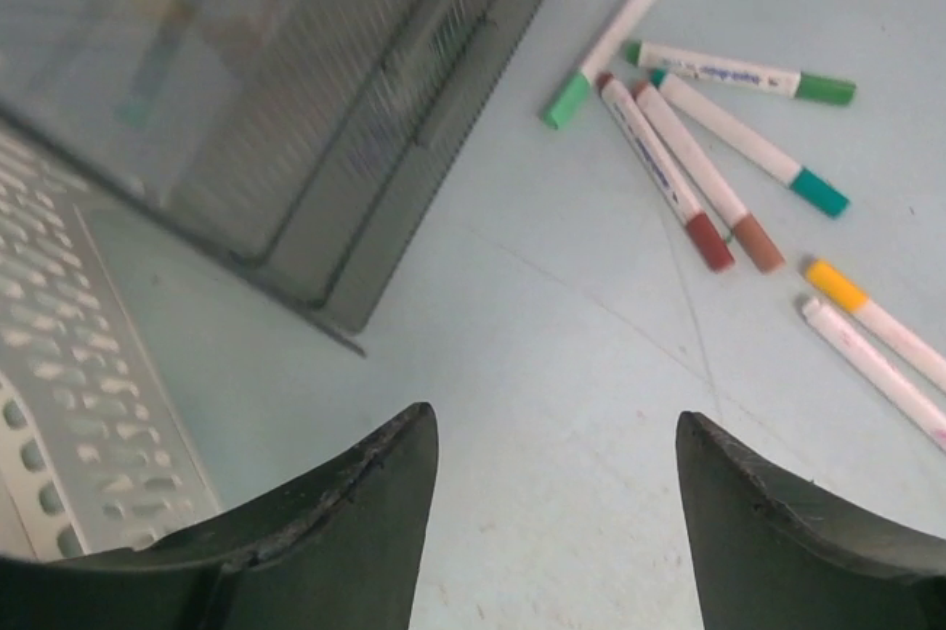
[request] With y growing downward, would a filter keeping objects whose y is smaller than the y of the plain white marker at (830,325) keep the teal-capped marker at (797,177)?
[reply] yes
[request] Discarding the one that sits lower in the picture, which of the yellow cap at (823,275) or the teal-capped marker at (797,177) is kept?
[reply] the teal-capped marker
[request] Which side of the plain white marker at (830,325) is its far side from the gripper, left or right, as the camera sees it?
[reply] right
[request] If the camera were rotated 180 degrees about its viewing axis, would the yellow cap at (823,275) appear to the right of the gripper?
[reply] no
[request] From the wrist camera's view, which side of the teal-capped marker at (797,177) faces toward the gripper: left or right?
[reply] left
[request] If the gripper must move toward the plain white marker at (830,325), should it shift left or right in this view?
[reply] right
